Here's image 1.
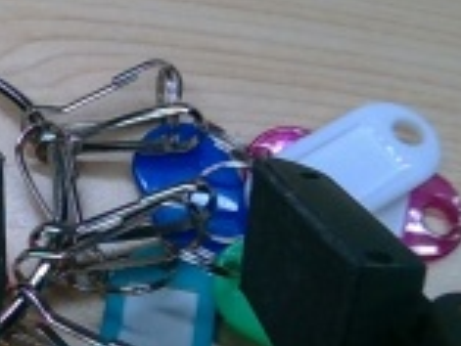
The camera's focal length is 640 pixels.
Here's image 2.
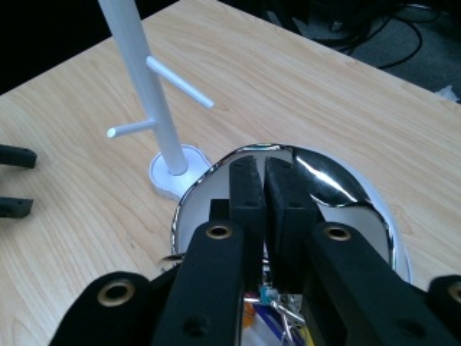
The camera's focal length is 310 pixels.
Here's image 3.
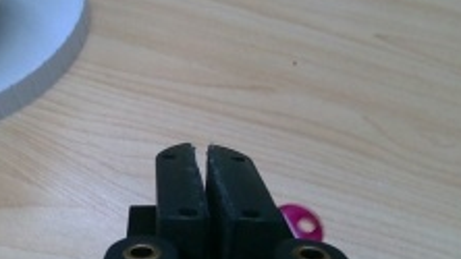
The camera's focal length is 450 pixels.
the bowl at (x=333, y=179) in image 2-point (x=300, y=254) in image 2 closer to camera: point (x=300, y=254) in image 2
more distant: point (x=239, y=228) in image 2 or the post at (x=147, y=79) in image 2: the post at (x=147, y=79) in image 2
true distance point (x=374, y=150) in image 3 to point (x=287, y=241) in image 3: 5.7 in
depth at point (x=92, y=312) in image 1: 5.2 in
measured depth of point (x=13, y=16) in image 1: 6.5 in
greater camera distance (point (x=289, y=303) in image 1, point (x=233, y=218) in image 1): point (x=233, y=218) in image 1
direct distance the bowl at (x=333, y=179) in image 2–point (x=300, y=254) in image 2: 3.6 in
